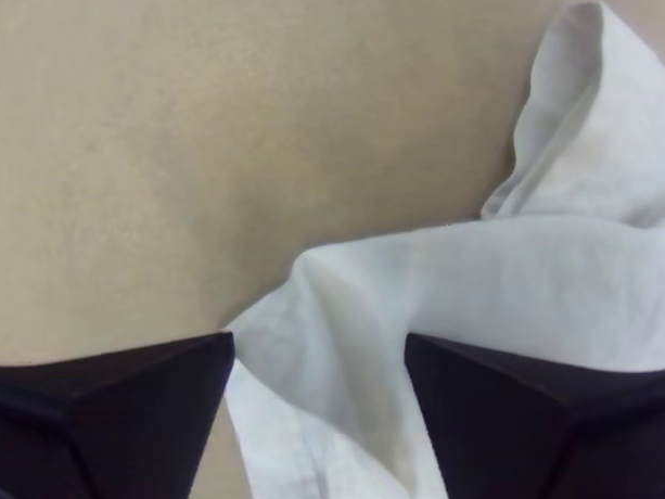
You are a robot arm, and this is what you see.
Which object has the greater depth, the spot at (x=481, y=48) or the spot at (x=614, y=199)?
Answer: The spot at (x=481, y=48).
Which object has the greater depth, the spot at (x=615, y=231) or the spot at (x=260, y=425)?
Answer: The spot at (x=260, y=425).
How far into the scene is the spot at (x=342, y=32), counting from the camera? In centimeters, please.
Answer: Roughly 12.4 cm.
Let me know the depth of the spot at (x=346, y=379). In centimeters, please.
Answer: Roughly 12.2 cm.
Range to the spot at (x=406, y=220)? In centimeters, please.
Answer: Roughly 12.8 cm.
